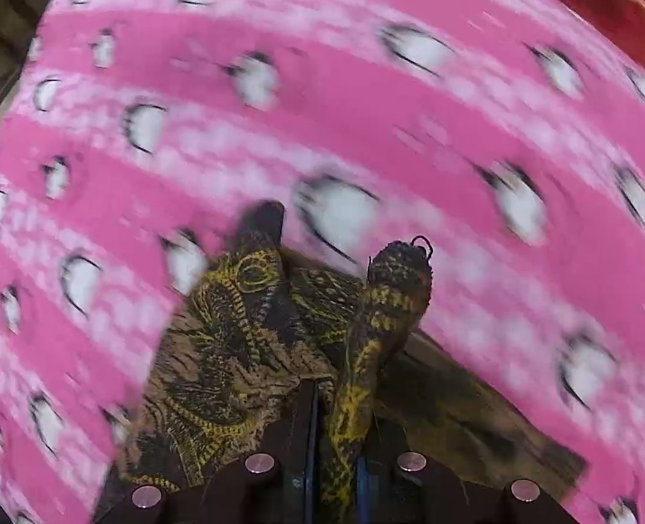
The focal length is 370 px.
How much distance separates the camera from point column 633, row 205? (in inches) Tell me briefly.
Measured from the camera, point column 633, row 205 is 6.8 inches away.
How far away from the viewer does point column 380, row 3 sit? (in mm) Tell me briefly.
The camera sees point column 380, row 3 at a depth of 212 millimeters.
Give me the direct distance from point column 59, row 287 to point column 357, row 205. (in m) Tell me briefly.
The real-world distance between point column 59, row 287 and point column 357, row 205 is approximately 0.244 meters.
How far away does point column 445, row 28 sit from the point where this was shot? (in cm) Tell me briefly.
Relative to the camera, point column 445, row 28 sits at a depth of 20.7 centimeters.
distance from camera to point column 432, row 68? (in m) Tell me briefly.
Measured from the camera, point column 432, row 68 is 0.199 meters away.
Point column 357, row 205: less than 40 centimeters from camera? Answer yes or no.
Yes.
